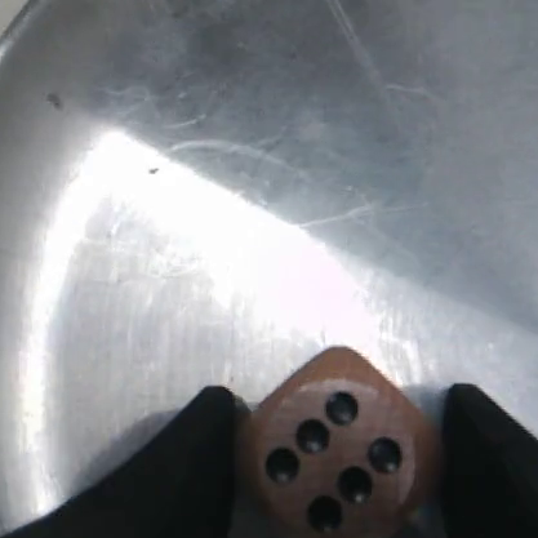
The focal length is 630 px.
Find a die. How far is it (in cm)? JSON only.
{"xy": [338, 457], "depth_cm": 10.4}
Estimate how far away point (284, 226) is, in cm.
12.4
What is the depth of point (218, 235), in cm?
12.3
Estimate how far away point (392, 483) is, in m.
0.104
